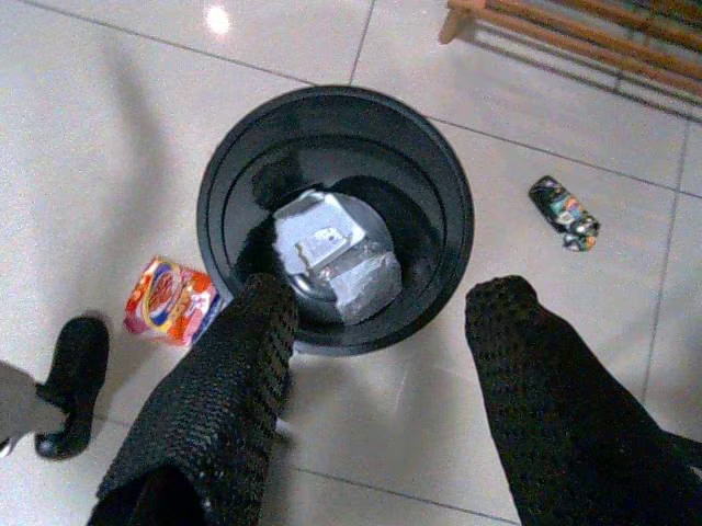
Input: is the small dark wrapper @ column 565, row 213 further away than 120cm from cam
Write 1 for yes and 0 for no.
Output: 0
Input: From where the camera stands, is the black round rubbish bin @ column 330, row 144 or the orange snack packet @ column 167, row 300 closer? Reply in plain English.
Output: For the black round rubbish bin @ column 330, row 144 versus the orange snack packet @ column 167, row 300, closer to the camera is the black round rubbish bin.
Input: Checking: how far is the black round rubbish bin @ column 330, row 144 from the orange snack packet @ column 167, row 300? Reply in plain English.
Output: The segment joining the black round rubbish bin @ column 330, row 144 and the orange snack packet @ column 167, row 300 has a length of 30.8cm.
